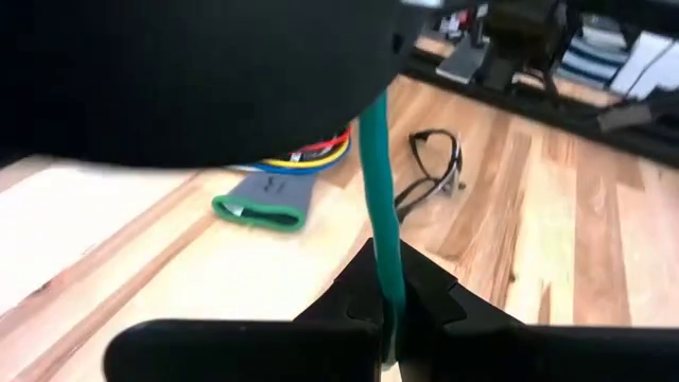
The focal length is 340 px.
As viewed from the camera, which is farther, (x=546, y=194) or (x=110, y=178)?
(x=546, y=194)

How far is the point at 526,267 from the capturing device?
0.30 meters

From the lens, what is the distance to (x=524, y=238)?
1.067 feet

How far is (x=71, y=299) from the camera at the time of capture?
9.22 inches

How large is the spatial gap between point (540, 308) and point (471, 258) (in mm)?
64

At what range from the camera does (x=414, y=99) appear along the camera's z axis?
0.49m

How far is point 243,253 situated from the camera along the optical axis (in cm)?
27.7

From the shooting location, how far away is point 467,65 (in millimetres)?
535

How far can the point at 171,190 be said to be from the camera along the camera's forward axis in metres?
0.32

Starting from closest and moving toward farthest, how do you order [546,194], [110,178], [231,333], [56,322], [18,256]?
[231,333] < [56,322] < [18,256] < [110,178] < [546,194]

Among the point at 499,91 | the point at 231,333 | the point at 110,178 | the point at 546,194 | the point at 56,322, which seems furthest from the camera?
the point at 499,91

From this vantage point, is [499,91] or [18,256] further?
[499,91]

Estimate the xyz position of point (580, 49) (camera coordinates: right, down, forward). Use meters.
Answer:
(1.848, -1.128, 2.634)

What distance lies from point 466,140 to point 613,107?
0.667 feet

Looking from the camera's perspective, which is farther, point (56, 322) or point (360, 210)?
point (360, 210)

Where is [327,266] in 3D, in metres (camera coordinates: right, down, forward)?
(-0.012, 0.058, 0.277)

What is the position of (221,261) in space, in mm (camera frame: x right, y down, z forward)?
(-95, 53, 269)

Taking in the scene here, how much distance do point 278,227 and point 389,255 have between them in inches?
8.99

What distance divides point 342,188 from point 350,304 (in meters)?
0.28

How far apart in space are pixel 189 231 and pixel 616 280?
1.231 ft

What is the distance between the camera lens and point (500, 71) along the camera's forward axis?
0.48 meters

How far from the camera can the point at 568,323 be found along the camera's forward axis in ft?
0.88

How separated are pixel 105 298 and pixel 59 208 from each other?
107mm
